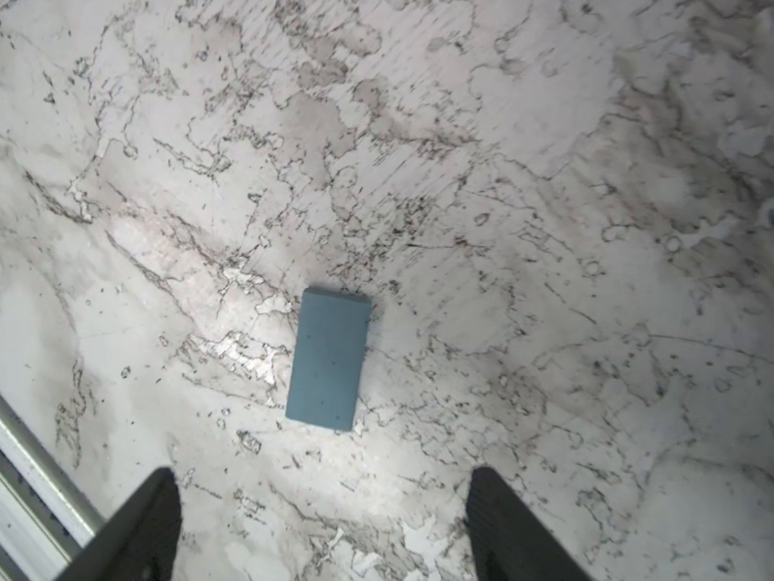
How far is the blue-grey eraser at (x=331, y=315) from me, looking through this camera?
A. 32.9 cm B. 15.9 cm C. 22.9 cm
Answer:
B. 15.9 cm
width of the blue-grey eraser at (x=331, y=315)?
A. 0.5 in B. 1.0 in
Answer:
B. 1.0 in
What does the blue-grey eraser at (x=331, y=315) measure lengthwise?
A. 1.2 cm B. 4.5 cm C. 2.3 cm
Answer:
B. 4.5 cm
